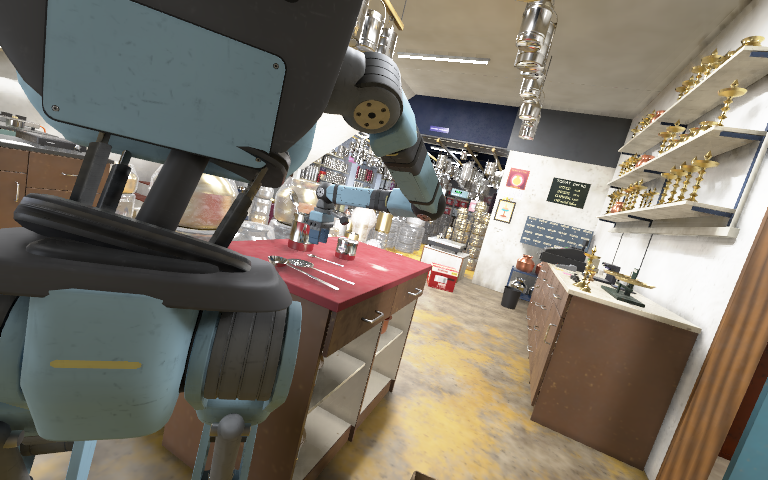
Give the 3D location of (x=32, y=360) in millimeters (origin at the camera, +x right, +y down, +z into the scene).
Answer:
(-339, 116, 316)

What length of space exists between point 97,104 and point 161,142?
7.3 cm

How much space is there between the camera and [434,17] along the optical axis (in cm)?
340.6

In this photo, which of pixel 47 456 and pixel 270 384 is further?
pixel 47 456

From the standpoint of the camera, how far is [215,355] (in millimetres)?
412

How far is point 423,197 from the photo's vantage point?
85.6 centimetres

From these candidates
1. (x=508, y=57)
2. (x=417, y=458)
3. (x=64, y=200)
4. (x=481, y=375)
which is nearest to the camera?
(x=64, y=200)

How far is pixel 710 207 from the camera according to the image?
1.730m

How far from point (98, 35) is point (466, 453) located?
6.270 feet

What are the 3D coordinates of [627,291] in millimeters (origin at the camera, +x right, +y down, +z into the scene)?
(1541, 326, 2078)

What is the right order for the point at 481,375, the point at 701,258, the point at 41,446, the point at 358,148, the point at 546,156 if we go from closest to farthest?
the point at 41,446, the point at 701,258, the point at 481,375, the point at 546,156, the point at 358,148

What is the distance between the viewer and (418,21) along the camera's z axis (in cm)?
355.7

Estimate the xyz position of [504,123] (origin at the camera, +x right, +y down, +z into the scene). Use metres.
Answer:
(1.994, -1.928, 5.432)

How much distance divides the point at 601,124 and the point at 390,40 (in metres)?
3.961

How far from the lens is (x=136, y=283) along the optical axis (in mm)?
334

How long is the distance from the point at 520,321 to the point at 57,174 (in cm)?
463.7

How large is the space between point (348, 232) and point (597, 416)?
4926 mm

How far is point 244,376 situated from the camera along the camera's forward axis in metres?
0.425

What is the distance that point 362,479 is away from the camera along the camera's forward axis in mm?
1313

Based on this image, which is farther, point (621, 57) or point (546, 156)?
point (546, 156)

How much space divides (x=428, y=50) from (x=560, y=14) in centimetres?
168.0

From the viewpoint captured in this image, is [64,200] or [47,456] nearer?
[64,200]

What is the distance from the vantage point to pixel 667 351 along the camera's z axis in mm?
1740
